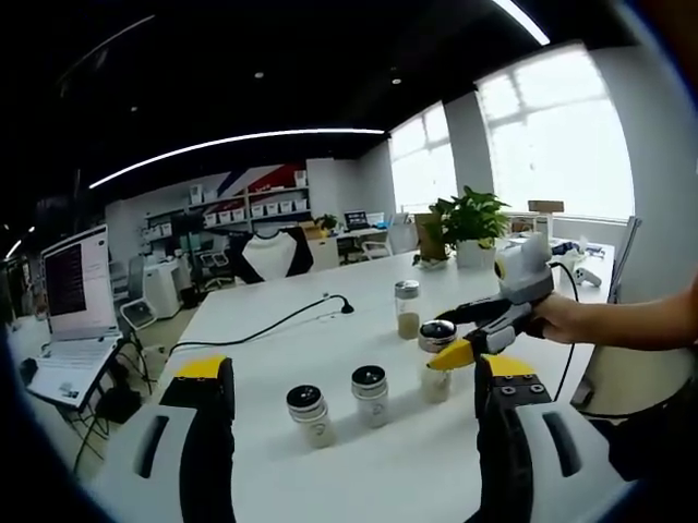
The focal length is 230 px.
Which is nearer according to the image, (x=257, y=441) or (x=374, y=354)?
(x=257, y=441)

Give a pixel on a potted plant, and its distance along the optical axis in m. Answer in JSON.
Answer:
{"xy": [471, 227], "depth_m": 0.904}

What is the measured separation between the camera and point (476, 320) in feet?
0.938

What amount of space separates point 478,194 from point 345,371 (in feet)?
2.889

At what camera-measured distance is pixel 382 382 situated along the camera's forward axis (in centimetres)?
24.5

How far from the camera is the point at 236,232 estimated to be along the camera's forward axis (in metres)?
4.580

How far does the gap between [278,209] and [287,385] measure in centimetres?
494.1

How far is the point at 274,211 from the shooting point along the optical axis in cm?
480.8

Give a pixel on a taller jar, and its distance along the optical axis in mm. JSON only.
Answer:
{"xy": [407, 309], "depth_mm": 467}

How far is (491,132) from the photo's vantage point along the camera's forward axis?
2091mm

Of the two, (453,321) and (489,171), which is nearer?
(453,321)

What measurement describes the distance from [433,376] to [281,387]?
26.3cm

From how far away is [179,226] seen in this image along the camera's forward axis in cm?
282.4

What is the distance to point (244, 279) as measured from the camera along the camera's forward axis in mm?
1131

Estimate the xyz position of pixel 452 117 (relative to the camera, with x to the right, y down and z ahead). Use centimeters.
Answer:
(132.6, -195.8, 251.0)

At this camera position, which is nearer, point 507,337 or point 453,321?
point 507,337

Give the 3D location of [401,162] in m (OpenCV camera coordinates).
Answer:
(0.867, -1.813, 3.986)

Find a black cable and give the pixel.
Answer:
[273,324]

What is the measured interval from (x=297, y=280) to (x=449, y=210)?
0.787 m

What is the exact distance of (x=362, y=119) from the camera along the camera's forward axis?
3.768 m
